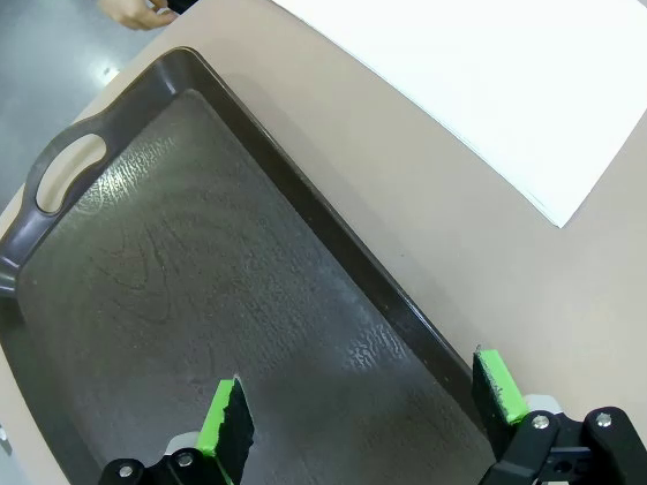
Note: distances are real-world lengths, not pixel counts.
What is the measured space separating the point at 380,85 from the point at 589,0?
19.1 centimetres

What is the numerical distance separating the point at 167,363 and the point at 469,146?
0.241m

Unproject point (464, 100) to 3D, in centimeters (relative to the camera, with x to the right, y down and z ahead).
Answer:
(9.0, -9.1, 24.7)

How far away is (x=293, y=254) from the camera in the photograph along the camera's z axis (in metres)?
0.250

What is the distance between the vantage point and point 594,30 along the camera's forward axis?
23.3cm

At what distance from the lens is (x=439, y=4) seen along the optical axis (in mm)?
259

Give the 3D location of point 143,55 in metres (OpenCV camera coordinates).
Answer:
(-0.154, -0.158, 0.307)

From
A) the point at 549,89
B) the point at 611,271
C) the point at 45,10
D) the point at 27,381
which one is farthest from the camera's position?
the point at 45,10

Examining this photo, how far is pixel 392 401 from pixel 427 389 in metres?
0.021

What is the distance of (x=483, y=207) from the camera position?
0.774 feet

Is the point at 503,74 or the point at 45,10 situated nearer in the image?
the point at 503,74

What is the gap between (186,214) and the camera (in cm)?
26.9

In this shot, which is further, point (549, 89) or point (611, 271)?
point (549, 89)

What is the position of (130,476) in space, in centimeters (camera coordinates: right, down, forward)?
(-4.4, 5.4, 7.8)

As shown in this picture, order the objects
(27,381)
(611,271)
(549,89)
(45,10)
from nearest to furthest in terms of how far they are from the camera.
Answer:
(611,271) → (549,89) → (27,381) → (45,10)

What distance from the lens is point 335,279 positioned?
0.796ft

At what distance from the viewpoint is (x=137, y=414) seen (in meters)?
0.258

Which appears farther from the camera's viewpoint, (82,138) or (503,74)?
(82,138)

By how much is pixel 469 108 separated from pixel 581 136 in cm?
7.8

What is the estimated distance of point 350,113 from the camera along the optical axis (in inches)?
10.27

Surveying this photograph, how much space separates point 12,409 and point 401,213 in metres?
0.392

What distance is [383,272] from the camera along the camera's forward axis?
21.9cm

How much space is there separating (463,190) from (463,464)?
165 mm
